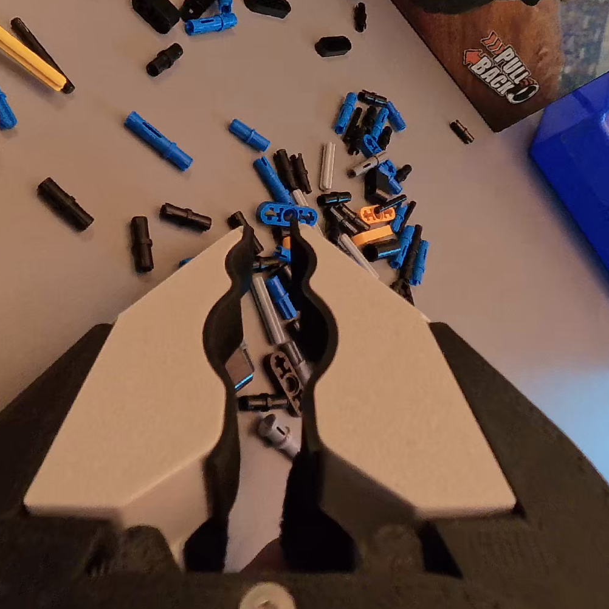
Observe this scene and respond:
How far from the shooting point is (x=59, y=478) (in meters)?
0.07

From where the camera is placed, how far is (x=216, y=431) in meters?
0.07

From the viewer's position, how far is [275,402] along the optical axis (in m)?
0.15

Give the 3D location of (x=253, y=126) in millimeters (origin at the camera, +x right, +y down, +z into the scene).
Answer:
(-21, -69, 183)

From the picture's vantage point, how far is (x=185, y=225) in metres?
0.15

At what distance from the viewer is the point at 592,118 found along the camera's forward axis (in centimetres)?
29.8

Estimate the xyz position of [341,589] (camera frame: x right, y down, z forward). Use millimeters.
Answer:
(3, 30, 54)

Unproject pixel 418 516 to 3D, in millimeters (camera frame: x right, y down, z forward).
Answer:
(14, 27, 66)

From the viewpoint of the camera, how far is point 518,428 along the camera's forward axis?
0.254 feet

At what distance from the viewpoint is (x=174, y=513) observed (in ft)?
0.23

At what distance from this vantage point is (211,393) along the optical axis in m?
0.08

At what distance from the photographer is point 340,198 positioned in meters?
0.20
